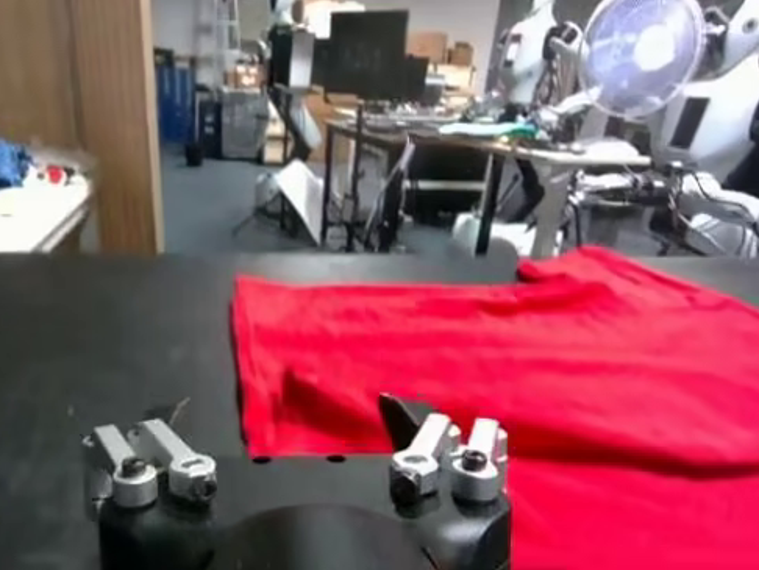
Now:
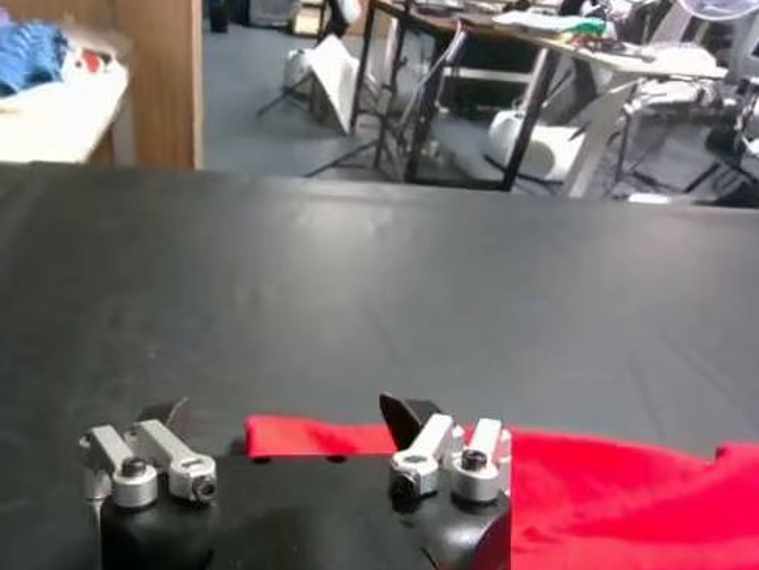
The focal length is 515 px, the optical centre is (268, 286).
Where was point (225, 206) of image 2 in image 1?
[170, 280]
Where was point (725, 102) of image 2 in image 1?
[655, 184]
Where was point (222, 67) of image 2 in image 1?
[198, 194]
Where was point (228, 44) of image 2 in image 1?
[204, 174]
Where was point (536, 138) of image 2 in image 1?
[495, 234]
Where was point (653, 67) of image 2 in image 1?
[584, 158]
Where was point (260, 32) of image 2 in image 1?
[232, 163]
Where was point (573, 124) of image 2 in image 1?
[528, 219]
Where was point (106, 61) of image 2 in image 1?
[70, 174]
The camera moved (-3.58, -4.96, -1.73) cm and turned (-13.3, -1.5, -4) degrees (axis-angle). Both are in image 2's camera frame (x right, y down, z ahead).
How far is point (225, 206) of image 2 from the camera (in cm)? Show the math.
Same point in image 1: (170, 280)
Lens distortion: small
Corrected for the turn = (170, 280) rotated by (13.3, 1.5, 4) degrees = (186, 152)
Parallax in y = 152 - 206 = -54 px
Pixels from centre = 152 - 286 = -134 px
Depth = (focal length * move down - pixels from centre * move ahead) / parallax = (515 * (-4.96) - (-134) * (-1.73)) / (-54) = (-2554.4 - 231.82) / (-54) = -2786.22 / (-54) = 51.6 cm
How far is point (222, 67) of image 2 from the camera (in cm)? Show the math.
Same point in image 1: (198, 194)
Lens distortion: small
Corrected for the turn = (198, 194) rotated by (13.3, 1.5, 4) degrees = (219, 59)
Parallax in y = 59 - 67 = -8 px, too small to triangulate
Depth by eye ~ 410.0 cm
